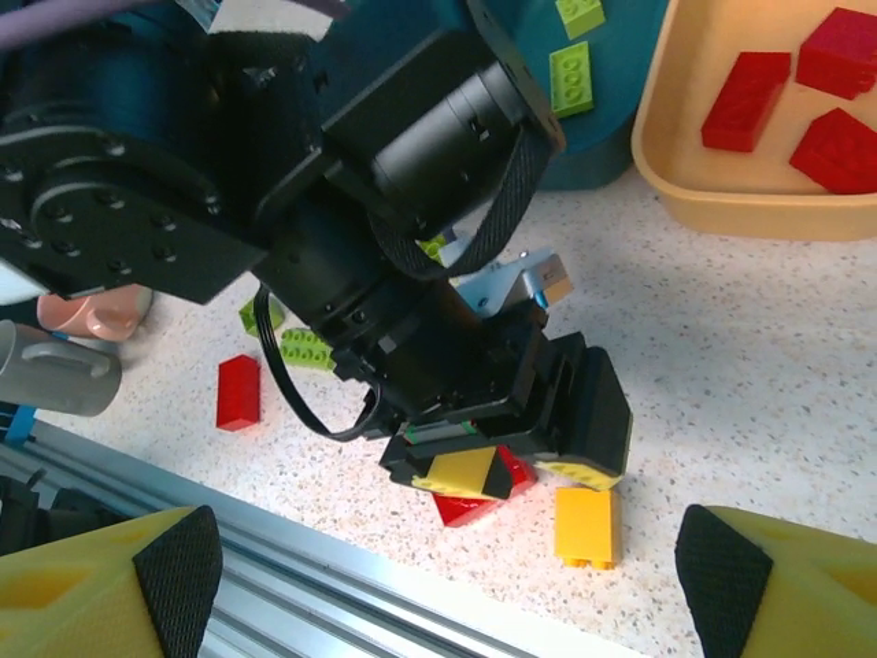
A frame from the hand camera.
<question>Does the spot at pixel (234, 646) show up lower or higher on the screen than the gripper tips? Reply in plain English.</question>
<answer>In the photo, the spot at pixel (234, 646) appears lower than the gripper tips.</answer>
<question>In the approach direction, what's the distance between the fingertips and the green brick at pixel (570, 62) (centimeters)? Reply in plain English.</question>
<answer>The forward offset of the green brick at pixel (570, 62) from the gripper's fingertips along the gripper's pointing direction is 42.8 centimeters.</answer>
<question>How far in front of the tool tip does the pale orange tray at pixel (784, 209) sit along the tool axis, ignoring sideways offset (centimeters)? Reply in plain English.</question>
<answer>Ignoring sideways offset, the pale orange tray at pixel (784, 209) is ahead of the fingertips along the gripper's pointing direction by 21.5 centimeters.</answer>
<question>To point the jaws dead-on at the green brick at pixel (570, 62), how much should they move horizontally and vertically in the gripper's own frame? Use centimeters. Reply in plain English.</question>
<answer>To center the green brick at pixel (570, 62) on the tool axis, the gripper moves 10.4 centimeters to the right and 7.9 centimeters up.</answer>
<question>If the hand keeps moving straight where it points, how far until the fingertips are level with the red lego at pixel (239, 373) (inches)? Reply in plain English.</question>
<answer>The fingertips would draw level with the red lego at pixel (239, 373) after a forward move of 14.0 inches.</answer>
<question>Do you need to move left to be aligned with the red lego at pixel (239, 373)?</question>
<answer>yes</answer>
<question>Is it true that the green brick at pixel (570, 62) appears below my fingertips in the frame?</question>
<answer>No.</answer>
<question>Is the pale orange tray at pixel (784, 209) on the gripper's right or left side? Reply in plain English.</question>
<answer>To center on the pale orange tray at pixel (784, 209), the arm must translate right.</answer>
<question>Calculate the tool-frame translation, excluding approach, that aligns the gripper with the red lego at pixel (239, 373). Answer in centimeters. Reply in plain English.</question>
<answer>The sideways and vertical offset from the gripper's axis to the red lego at pixel (239, 373) is 18.8 centimeters to the left and 17.7 centimeters down.</answer>
